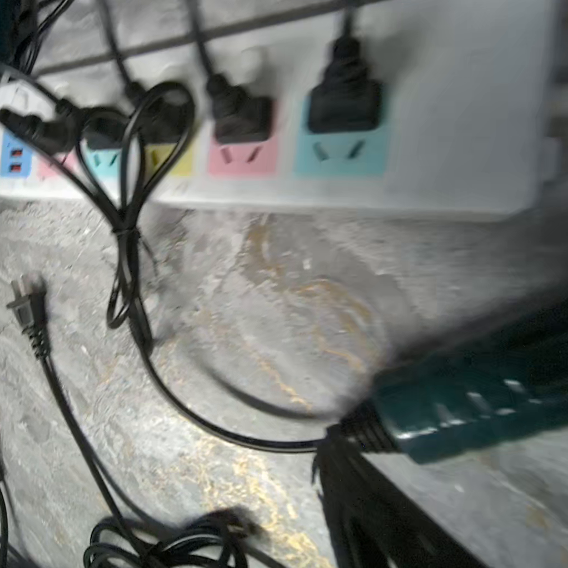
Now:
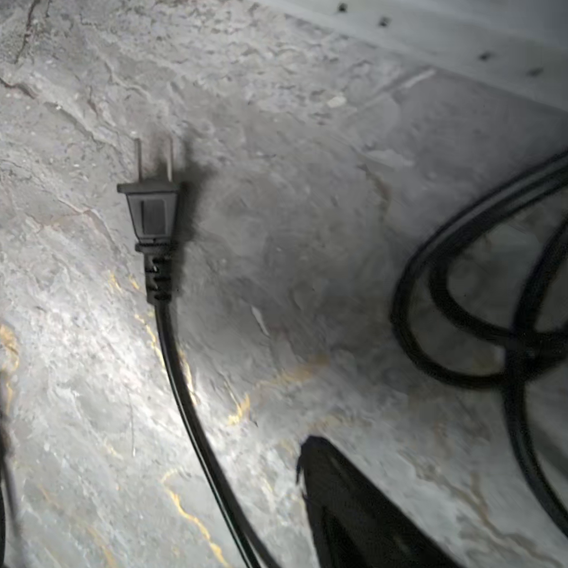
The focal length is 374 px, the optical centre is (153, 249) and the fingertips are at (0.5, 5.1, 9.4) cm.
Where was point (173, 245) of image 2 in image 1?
[40, 326]
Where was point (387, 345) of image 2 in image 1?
[136, 345]
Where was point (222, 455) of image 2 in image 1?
[88, 437]
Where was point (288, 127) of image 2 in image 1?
[73, 250]
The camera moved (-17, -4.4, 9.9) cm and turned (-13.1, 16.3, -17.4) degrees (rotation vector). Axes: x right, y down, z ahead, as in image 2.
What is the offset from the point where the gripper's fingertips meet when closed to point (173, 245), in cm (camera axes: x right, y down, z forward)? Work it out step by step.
In image 1: (40, 326)
Lens distortion: small
Corrected for the turn = (40, 326) rotated by (13.1, -16.3, 17.4) degrees = (-95, 185)
Disparity in x = -95 - 173 = -268 px
Pixels from centre = -95 - 153 = -248 px
Depth = (focal length * move right - pixels from centre * move ahead) / disparity = (374 * (-17) - (-248) * 9.9) / (-268) = (-6358 - (-2455.2)) / (-268) = -3902.8 / (-268) = 14.6 cm
Right of the camera = (x - centre x) * depth / focal length = (173 - 153) * 14.6 / 374 = 0.8 cm
Down from the camera = (y - centre y) * depth / focal length = (245 - 249) * 14.6 / 374 = -0.2 cm
From the fingertips = (right, down, depth) - fingertips = (0.8, -0.2, 14.6) - (0.5, 5.1, 9.4) = (0.3, -5.3, 5.2) cm
Would closing now pinch that exact spot? no
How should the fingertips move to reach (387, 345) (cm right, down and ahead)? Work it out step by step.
In image 1: (136, 345)
Lens distortion: small
Corrected for the turn = (136, 345) rotated by (13.1, -16.3, 17.4) degrees = (12, 235)
Disparity in x = 12 - 387 = -375 px
Pixels from centre = 12 - 153 = -141 px
Depth = (focal length * move right - pixels from centre * move ahead) / disparity = (374 * (-17) - (-141) * 9.9) / (-375) = (-6358 - (-1395.9)) / (-375) = -4962.1 / (-375) = 13.2 cm
Right of the camera ≈ 8.3 cm
Down from the camera ≈ 3.2 cm
From the fingertips = (right, down, depth) - fingertips = (8.3, 3.2, 13.2) - (0.5, 5.1, 9.4) = (7.8, -1.9, 3.8) cm
Would closing now pinch that exact spot? no
